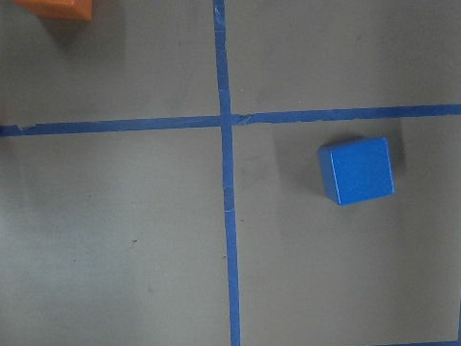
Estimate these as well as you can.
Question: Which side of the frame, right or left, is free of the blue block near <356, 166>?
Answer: left

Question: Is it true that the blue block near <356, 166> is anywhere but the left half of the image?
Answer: yes

